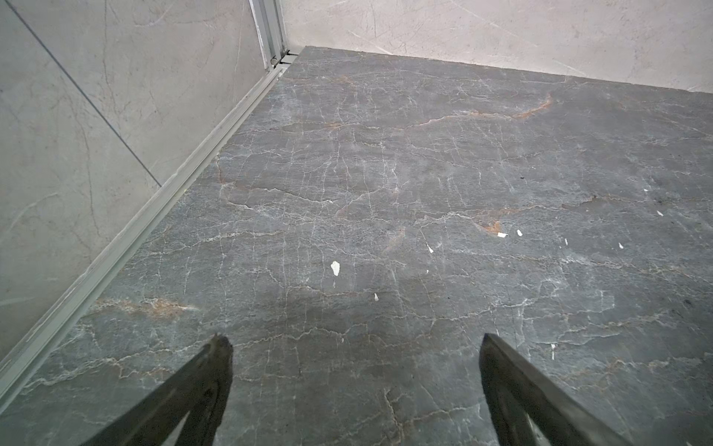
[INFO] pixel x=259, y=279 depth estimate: 170 mm.
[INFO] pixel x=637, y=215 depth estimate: 200 mm.
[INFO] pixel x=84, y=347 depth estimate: 146 mm.
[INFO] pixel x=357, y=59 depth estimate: 362 mm.
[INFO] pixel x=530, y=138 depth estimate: 256 mm.
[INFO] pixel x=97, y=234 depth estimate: 228 mm.
